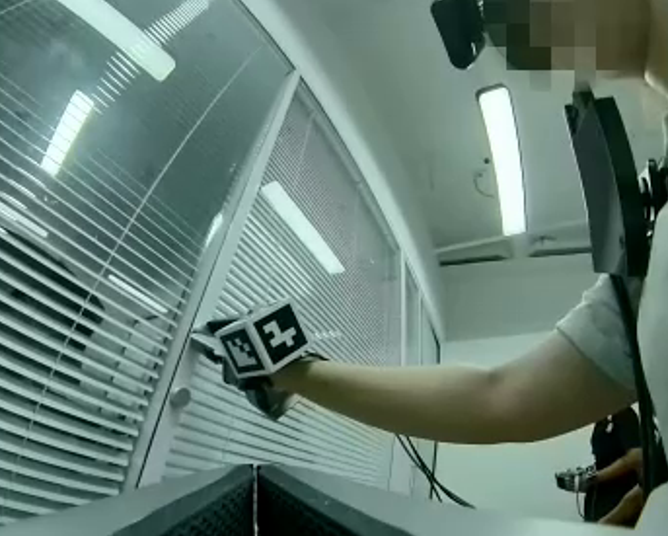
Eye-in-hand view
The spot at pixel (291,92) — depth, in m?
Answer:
0.986
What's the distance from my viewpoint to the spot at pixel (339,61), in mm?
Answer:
1741
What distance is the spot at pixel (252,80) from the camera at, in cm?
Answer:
82.0
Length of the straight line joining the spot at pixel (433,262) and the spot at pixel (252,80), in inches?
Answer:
98.7
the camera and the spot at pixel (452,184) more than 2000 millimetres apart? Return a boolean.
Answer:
True
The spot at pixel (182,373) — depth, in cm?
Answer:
38.1
